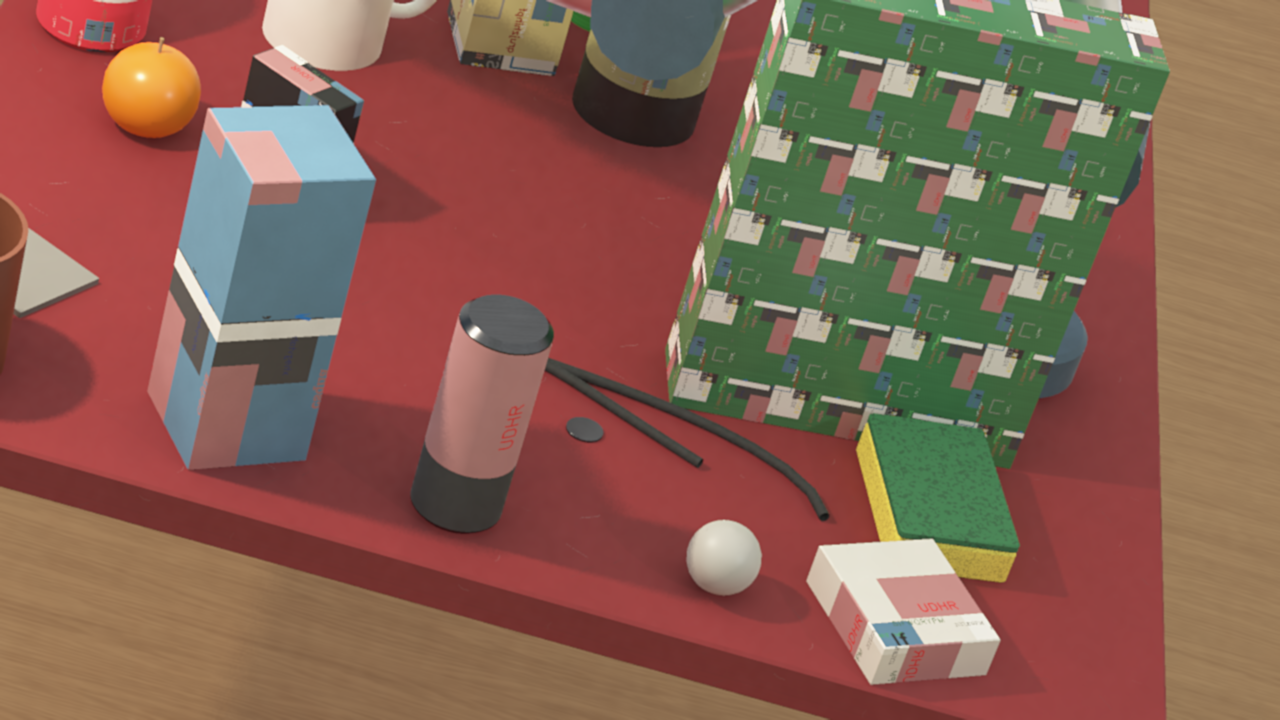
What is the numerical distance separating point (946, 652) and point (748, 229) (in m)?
0.278

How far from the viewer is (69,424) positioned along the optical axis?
1847mm

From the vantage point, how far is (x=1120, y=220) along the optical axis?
234.0 cm

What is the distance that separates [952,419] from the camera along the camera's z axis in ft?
6.645

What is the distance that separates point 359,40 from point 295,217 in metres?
0.484

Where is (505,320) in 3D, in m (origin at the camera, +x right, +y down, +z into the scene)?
(-0.073, -0.021, 1.799)

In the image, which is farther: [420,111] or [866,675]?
[420,111]

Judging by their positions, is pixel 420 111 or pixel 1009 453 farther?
pixel 420 111

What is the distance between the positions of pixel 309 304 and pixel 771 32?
1.059 feet

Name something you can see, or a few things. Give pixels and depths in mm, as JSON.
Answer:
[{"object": "box", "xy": [902, 611], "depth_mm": 1857}]

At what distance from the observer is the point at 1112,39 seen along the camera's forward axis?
1.901 metres

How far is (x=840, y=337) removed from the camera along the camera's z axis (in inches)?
78.21

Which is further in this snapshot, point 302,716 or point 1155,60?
point 302,716

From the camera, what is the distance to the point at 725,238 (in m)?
1.942

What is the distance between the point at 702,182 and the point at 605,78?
0.316 feet

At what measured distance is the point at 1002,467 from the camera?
2048 millimetres

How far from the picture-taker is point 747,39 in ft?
7.926

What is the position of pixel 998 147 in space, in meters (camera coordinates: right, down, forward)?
(0.207, -0.123, 1.913)
